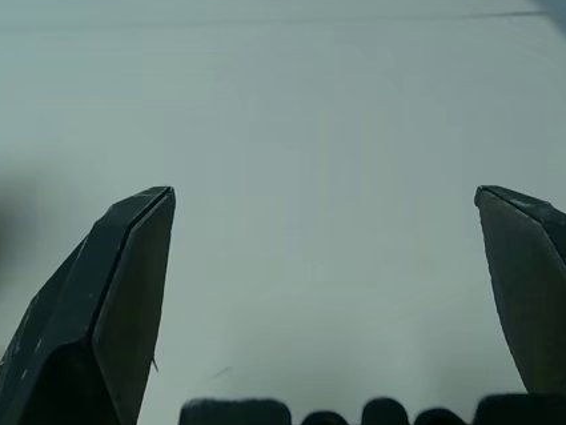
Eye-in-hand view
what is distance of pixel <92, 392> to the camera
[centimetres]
About 9 centimetres
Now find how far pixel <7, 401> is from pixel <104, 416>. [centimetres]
About 2 centimetres
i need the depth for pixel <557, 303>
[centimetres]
About 9 centimetres
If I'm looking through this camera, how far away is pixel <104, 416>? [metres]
About 0.10 metres
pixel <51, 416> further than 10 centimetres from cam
No
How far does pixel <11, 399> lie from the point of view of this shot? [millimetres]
About 79 millimetres
